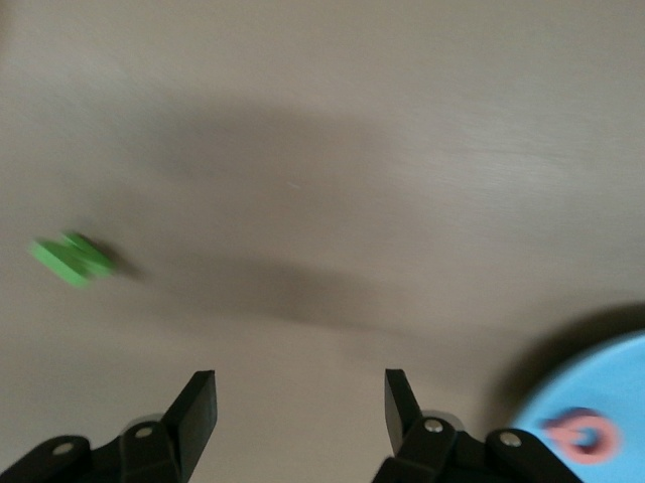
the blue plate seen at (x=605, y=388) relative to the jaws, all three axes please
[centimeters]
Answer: Travel 17.0 cm right, 2.9 cm down and 5.0 cm forward.
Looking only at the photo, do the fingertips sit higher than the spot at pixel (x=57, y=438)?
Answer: Yes.
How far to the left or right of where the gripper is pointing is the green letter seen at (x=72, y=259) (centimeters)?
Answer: From here, 13.0 cm left.
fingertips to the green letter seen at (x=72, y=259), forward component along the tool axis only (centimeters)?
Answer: Approximately 5.8 cm.
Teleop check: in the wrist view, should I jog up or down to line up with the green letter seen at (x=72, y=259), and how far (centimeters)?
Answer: Moving 4.5 cm up aligns it.
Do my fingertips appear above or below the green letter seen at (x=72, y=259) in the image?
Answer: The fingertips appear below the green letter seen at (x=72, y=259) in the image.
